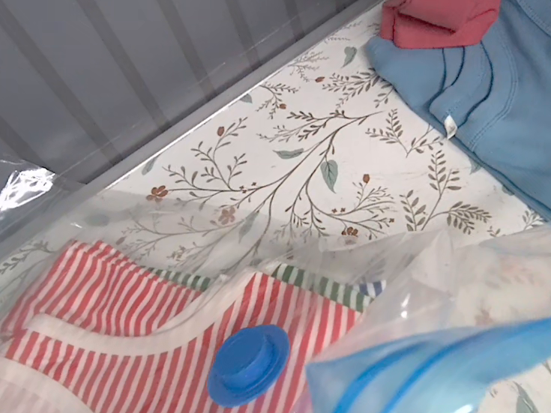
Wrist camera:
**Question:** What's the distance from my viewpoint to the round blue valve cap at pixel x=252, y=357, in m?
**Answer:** Approximately 0.301 meters

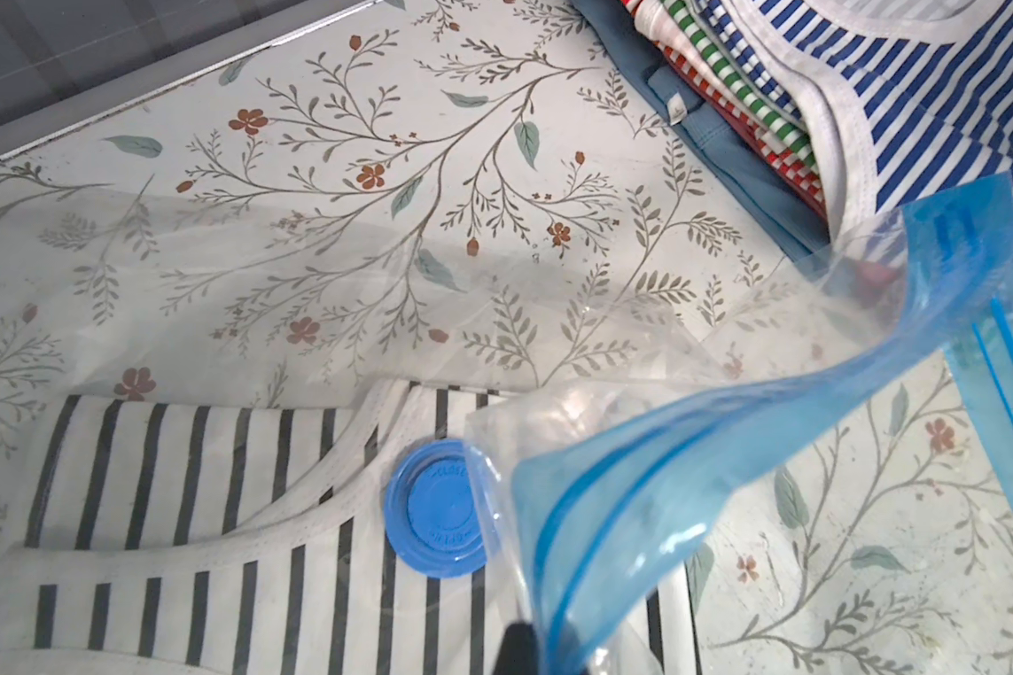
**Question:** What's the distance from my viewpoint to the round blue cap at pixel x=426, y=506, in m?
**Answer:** Approximately 0.241 meters

